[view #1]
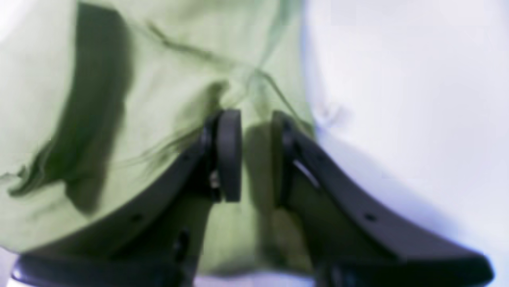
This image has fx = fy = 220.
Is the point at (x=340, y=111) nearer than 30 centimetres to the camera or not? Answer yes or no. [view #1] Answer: Yes
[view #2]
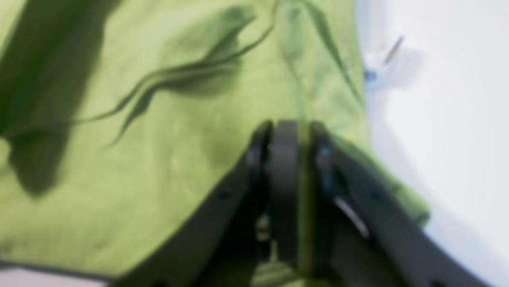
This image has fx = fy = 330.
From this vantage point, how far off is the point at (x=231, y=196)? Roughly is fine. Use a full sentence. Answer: Measured from the camera, the point at (x=231, y=196) is 9 centimetres away.
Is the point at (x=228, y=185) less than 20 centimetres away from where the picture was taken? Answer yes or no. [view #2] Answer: Yes
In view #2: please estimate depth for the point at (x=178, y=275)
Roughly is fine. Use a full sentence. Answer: The camera's distance to the point at (x=178, y=275) comes out to 6 centimetres.
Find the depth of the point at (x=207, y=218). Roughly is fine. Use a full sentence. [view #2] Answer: The point at (x=207, y=218) appears at a camera distance of 8 centimetres.
